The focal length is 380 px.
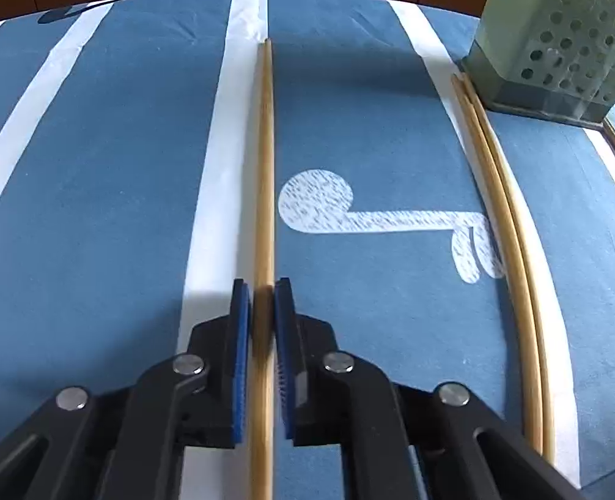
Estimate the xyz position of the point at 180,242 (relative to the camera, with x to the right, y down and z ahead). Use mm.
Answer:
(-49, -2, 140)

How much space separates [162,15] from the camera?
226mm

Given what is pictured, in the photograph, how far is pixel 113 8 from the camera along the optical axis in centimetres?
23.0

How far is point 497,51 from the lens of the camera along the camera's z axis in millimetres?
186

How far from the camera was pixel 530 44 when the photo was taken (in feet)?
0.540

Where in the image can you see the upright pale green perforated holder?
(579,27)

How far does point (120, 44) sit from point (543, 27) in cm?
26.9

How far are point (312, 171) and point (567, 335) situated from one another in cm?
14.2

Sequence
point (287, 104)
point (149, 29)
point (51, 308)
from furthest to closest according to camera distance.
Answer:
point (149, 29), point (287, 104), point (51, 308)

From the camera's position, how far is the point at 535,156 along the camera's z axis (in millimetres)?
191

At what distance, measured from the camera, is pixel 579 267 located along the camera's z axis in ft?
0.511

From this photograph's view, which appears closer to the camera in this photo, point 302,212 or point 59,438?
point 59,438

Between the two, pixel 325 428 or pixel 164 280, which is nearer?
pixel 325 428

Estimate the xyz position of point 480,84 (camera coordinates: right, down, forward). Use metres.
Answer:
(0.117, -0.103, 0.211)

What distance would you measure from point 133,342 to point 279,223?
73 millimetres

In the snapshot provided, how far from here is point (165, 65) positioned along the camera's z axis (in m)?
0.194

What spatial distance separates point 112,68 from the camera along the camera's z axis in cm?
19.0

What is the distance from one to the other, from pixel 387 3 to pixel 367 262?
9.69 inches
